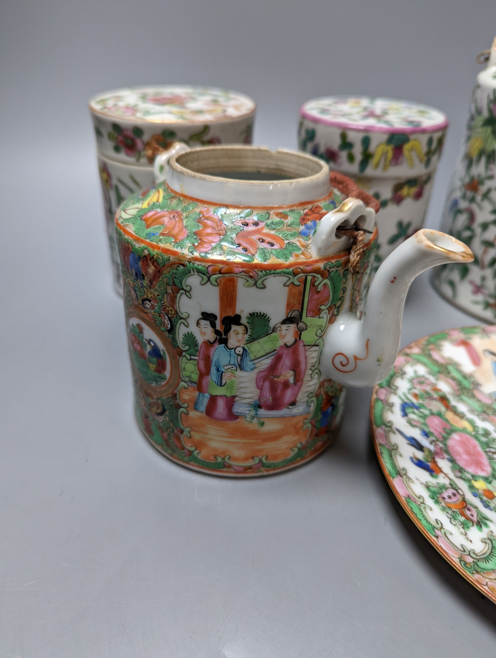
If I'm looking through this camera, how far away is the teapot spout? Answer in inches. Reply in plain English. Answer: Around 12.8 in.
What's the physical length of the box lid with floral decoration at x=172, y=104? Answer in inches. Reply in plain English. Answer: I'd say 3.8 in.
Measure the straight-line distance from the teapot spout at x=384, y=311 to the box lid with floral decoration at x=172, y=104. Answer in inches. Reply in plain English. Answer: It's about 8.8 in.
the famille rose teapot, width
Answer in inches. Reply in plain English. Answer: It's about 4.4 in across.
